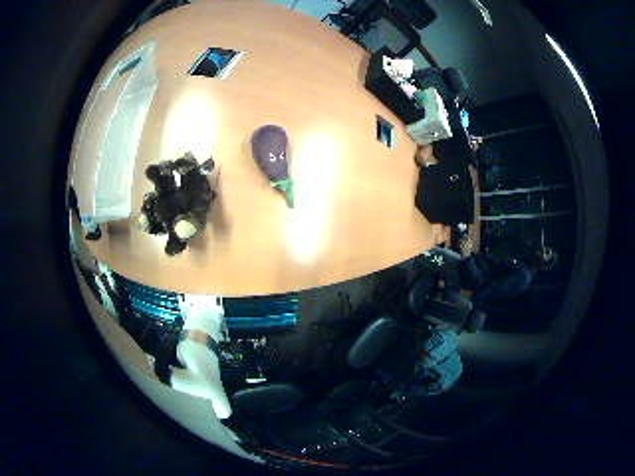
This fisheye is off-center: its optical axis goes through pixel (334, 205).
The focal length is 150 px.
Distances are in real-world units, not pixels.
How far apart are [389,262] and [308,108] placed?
698 mm

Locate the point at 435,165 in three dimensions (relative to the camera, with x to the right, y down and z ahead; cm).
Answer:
(57.1, -21.6, 74.3)

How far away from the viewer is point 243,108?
323 mm

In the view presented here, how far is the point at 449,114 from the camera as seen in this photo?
2.494 ft

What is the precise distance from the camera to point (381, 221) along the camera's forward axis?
59.8cm

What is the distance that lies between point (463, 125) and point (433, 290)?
1.895 meters

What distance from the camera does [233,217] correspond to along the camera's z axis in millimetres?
310

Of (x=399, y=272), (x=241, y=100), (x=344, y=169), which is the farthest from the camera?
(x=399, y=272)

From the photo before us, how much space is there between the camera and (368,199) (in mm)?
558

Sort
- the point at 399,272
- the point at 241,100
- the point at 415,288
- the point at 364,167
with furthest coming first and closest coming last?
1. the point at 399,272
2. the point at 415,288
3. the point at 364,167
4. the point at 241,100

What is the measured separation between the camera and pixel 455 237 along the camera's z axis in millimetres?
1108

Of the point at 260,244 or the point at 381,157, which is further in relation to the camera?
the point at 381,157

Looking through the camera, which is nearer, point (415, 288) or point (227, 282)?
point (227, 282)

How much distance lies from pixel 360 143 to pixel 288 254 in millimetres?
470

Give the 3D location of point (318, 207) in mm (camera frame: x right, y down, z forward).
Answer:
(-54, 13, 442)

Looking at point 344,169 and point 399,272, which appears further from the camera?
point 399,272

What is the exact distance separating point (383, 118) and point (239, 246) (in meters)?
0.802

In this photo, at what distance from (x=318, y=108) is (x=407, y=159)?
1.816 ft

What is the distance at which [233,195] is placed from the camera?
1.025 ft

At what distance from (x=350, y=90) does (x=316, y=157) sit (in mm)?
391

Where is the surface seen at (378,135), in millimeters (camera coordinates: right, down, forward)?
(189, -307, 627)

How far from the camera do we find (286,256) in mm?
378

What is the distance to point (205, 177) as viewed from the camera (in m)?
0.242
